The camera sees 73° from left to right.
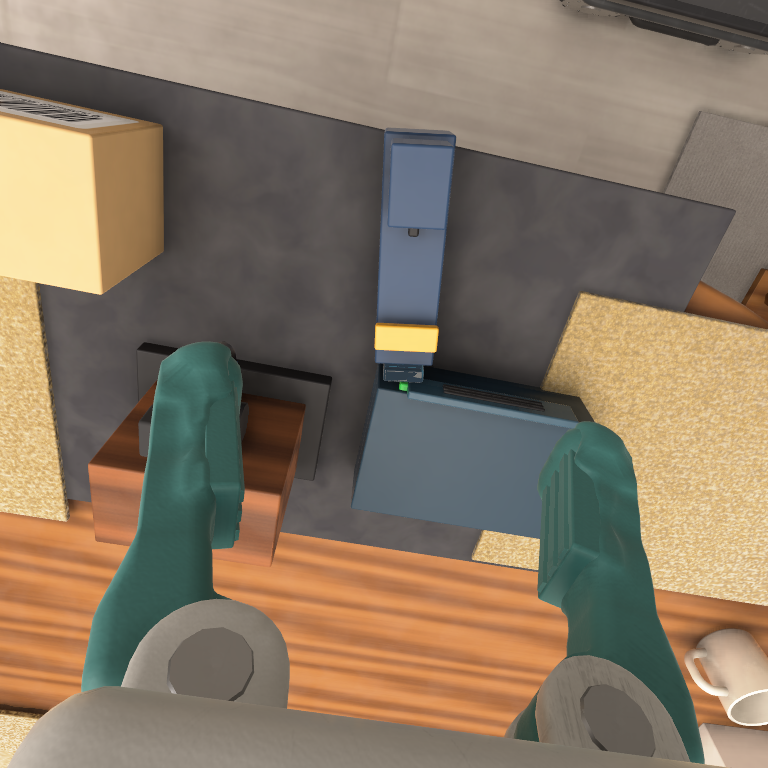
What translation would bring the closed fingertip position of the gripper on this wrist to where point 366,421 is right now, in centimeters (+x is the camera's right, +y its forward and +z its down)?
(-2.1, 37.9, 2.8)

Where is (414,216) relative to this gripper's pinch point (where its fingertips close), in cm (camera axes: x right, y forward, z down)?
(1.7, 22.1, -12.0)

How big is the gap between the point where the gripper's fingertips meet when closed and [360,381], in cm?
38.3

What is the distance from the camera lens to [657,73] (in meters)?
1.051

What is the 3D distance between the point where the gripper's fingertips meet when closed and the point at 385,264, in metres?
0.296

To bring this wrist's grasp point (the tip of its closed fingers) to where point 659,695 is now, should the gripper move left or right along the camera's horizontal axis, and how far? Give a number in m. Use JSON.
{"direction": "right", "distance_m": 0.034}

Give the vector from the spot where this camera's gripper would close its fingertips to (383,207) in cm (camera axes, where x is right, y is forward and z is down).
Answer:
(-0.4, 25.7, -13.8)

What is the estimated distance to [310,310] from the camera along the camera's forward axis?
469mm

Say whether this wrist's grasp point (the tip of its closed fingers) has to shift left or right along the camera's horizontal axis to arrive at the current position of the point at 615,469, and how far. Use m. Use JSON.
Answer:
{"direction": "right", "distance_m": 0.045}

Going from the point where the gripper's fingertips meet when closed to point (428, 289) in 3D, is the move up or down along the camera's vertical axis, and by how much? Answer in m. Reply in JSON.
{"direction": "up", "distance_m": 0.083}

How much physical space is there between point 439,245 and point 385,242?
41 millimetres

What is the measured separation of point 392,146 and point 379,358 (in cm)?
17.3

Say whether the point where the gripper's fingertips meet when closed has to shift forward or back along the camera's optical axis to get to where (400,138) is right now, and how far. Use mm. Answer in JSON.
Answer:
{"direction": "forward", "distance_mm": 233}

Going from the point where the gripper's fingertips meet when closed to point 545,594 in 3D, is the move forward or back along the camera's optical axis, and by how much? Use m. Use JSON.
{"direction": "back", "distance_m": 0.026}

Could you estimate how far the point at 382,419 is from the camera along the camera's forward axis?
0.454m

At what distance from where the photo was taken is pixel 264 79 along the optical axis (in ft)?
3.495

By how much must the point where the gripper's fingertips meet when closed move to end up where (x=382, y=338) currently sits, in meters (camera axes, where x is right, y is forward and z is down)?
(-0.005, 0.295, -0.045)

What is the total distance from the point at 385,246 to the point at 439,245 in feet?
0.135

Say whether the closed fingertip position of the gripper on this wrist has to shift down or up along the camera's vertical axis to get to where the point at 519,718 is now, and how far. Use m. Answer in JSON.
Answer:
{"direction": "down", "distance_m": 0.041}

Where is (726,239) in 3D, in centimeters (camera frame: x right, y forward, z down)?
(79.2, 119.5, -33.4)
